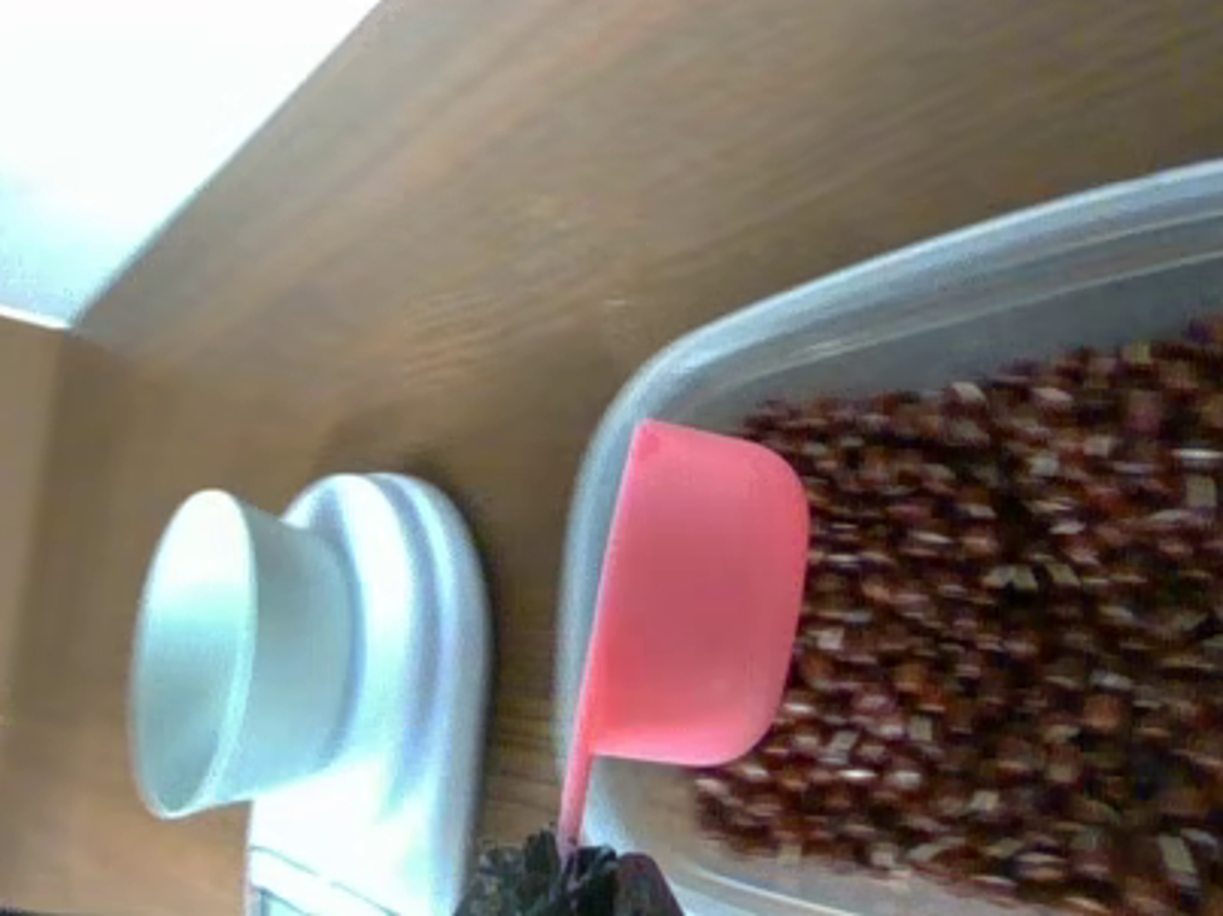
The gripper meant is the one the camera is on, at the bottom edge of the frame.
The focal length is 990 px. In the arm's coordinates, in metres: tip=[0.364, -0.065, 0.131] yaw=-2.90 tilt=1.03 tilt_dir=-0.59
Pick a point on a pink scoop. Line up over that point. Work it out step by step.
Pink scoop: pixel (702, 577)
Where the gripper would land: (1046, 867)
Error right in the picture ≈ 0.001 m
Error up in the picture ≈ 0.035 m
Picture right, in the arm's axes = (cos(yaw), sin(yaw)) = (cos(-2.90), sin(-2.90)) = (-0.971, -0.239)
Picture up, in the arm's axes = (-sin(yaw), cos(yaw)) = (0.239, -0.971)
Move = error right * picture right + error up * picture up = 0.001 * (-0.971, -0.239) + 0.035 * (0.239, -0.971) = (0.007, -0.034) m
Target = tip + move = (0.364, -0.065) + (0.007, -0.034) = (0.371, -0.099) m
Length of the move = sqrt(0.007^2 + (-0.034)^2) = 0.035 m
Lined up already (within 0.02 m)? 0.035 >= 0.02, so no
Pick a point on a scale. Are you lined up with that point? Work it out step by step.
Scale: pixel (359, 832)
Where the gripper would land: (1046, 867)
Error right in the picture ≈ -0.266 m
Error up in the picture ≈ -0.002 m
Picture right, in the arm's axes = (cos(yaw), sin(yaw)) = (cos(-2.90), sin(-2.90)) = (-0.971, -0.239)
Picture up, in the arm's axes = (-sin(yaw), cos(yaw)) = (0.239, -0.971)
Move = error right * picture right + error up * picture up = -0.266 * (-0.971, -0.239) + (-0.002) * (0.239, -0.971) = (0.258, 0.066) m
Target = tip + move = (0.364, -0.065) + (0.258, 0.066) = (0.622, 0.001) m
Length of the move = sqrt(0.258^2 + 0.066^2) = 0.266 m
Lined up (within 0.02 m)? 0.266 >= 0.02, so no
